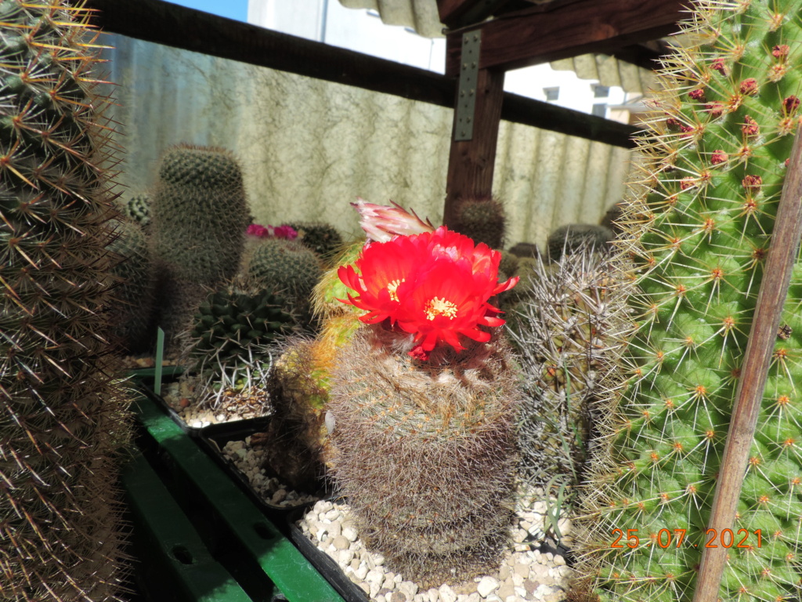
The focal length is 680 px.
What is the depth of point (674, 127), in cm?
33.3
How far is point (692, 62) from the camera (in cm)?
32.1
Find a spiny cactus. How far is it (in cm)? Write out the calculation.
Location: (427, 406)
Edges: (420, 235), (434, 582)
Apparent size = √((434 − 420)² + (582 − 235)²) = 347 px
Physical size ≈ 19.8 cm
Distance = focal length × physical size / apparent size = 680 × 19.8 / 347 = 38.8 cm
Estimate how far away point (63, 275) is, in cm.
31.9
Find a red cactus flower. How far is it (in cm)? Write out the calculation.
Location: (429, 288)
Edges: (337, 273), (511, 288)
Apparent size = √((511 − 337)² + (288 − 273)²) = 175 px
Physical size ≈ 9.6 cm
Distance = focal length × physical size / apparent size = 680 × 9.6 / 175 = 37.3 cm
